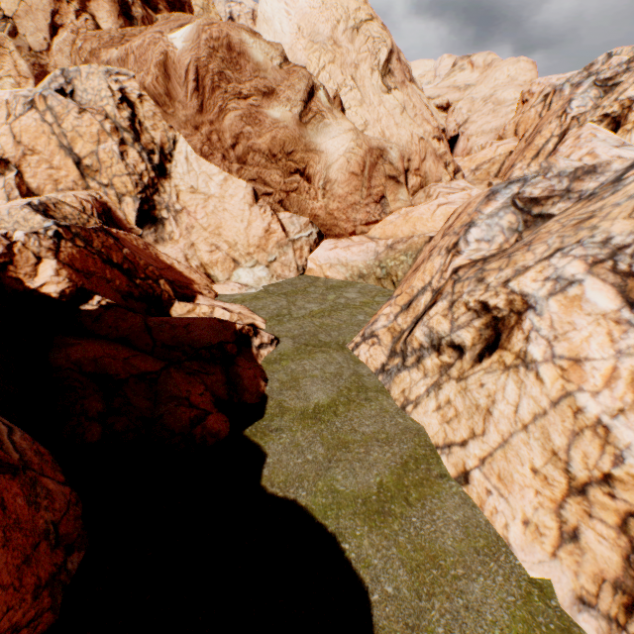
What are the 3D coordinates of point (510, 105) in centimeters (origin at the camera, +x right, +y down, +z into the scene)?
(3003, -3280, 4916)

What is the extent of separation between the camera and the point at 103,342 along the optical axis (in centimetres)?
966

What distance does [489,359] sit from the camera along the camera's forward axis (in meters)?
7.41

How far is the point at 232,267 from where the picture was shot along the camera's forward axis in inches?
758

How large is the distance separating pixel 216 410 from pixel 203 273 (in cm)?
1132

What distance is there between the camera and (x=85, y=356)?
8.72 metres

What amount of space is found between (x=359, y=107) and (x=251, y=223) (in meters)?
13.5

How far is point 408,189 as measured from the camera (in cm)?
2603

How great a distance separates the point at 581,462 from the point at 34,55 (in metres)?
35.7

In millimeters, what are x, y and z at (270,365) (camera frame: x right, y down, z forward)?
(-1664, 1736, 11453)

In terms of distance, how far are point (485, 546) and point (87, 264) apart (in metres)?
13.6

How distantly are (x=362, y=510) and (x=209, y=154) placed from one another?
2125 cm

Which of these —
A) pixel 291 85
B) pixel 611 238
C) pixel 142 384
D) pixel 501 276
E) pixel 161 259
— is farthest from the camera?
pixel 291 85

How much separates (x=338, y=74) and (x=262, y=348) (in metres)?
24.4

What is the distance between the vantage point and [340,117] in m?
21.0

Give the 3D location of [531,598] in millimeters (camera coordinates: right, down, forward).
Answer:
(3713, 4879, 5488)

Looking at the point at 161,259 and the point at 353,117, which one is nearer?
the point at 161,259

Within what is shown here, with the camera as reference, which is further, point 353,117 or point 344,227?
point 353,117

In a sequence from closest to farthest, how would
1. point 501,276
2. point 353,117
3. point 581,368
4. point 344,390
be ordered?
point 581,368 → point 501,276 → point 344,390 → point 353,117

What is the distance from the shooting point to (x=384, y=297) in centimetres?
1767

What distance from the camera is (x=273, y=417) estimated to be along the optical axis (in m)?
9.09

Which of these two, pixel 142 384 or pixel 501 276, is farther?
pixel 142 384

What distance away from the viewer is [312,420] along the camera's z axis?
9062 millimetres
